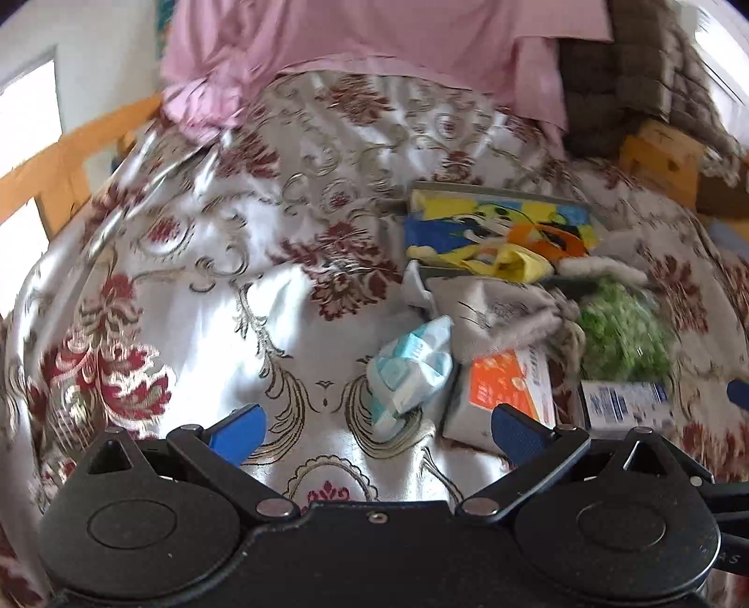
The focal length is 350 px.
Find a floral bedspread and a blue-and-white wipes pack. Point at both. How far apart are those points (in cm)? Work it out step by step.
Floral bedspread: at (121, 334), depth ≈ 19.4 cm
Blue-and-white wipes pack: at (412, 366), depth ≈ 20.6 cm
Gap across the image ≈ 19.8 cm
Depth gap = 20.6 − 19.4 = 1.2 cm
Total distance = √(gap across the image² + depth gap²) = √(19.8² + 1.2²) = 19.8 cm
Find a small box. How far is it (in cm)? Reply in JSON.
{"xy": [513, 376], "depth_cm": 25.8}
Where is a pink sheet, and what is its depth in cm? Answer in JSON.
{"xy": [227, 49], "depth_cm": 68.3}
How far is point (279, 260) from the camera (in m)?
0.35
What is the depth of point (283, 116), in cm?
56.1
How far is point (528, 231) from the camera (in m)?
0.39
